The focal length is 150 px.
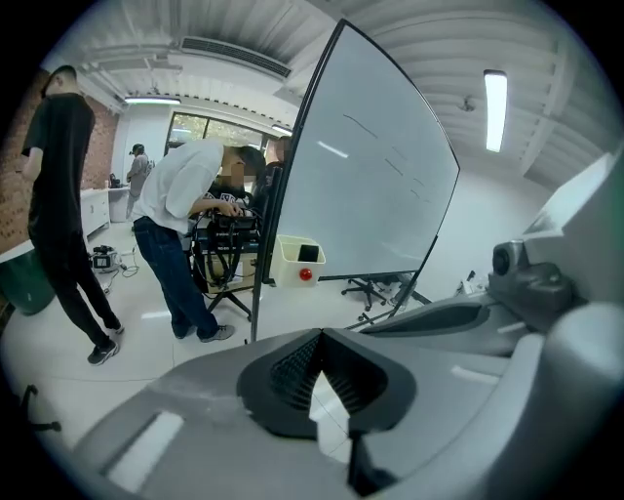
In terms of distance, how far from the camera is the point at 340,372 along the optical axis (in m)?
0.07

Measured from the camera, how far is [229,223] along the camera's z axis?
83.9 cm

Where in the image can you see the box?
[297,261]

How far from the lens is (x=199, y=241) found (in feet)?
2.58

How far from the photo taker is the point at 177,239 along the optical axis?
0.60 metres

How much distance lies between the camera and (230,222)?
0.84m

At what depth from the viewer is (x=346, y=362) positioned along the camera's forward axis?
2.79 inches

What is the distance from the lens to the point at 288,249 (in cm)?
40.9

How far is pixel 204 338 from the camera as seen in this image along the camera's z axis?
87.6cm
